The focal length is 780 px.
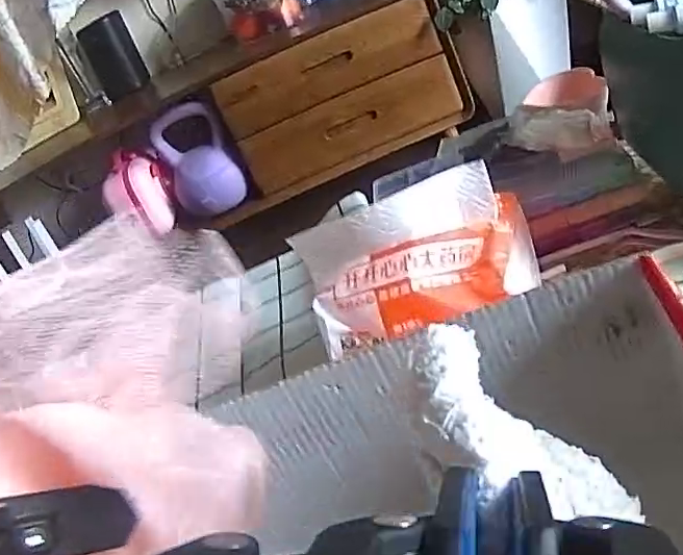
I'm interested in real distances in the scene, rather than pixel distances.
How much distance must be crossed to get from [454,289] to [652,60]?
0.181 meters

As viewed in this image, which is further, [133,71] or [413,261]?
[133,71]

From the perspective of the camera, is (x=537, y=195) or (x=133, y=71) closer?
(x=537, y=195)

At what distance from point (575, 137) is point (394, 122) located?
124.7 cm

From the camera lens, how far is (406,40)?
5.375 ft

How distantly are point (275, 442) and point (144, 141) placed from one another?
159.4 cm

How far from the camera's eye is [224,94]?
65.65 inches

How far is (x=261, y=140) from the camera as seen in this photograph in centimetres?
172.5

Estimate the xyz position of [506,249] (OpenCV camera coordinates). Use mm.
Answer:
(92, -16, 426)

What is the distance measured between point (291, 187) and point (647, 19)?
1402 mm

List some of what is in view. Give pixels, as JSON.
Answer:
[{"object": "white fluffy cloth", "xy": [471, 408]}, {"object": "puff", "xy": [75, 387]}]

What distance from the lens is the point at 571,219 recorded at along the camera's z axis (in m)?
0.503

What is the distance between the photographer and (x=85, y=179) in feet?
6.779

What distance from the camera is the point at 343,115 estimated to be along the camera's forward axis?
170.7 cm

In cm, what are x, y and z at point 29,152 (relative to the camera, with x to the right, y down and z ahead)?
(-83.4, -32.6, 191.6)

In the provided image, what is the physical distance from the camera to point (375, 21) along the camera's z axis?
161.5cm

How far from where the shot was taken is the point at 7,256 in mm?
1971
